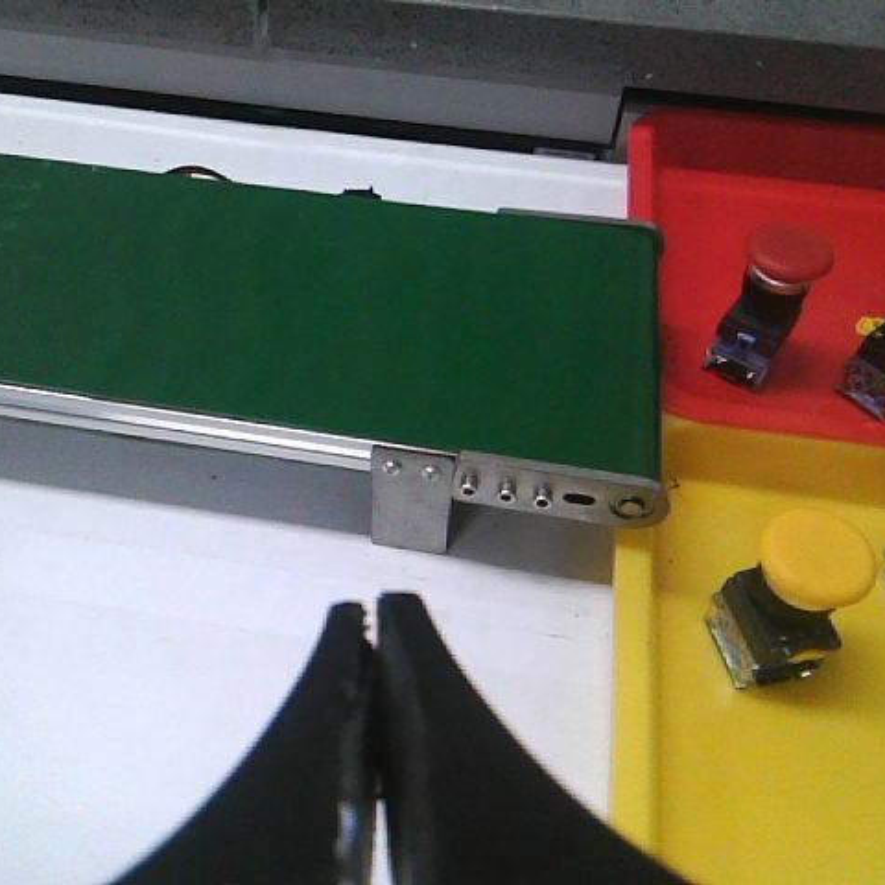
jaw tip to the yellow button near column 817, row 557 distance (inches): 9.6
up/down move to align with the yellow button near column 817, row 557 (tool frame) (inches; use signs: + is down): 3.2
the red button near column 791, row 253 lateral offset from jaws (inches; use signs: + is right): 7.3
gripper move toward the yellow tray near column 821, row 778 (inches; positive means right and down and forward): 6.4, 6.7, 6.8
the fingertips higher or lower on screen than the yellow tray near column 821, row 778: higher
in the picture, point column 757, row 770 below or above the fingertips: below
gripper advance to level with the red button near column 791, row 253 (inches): 12.3
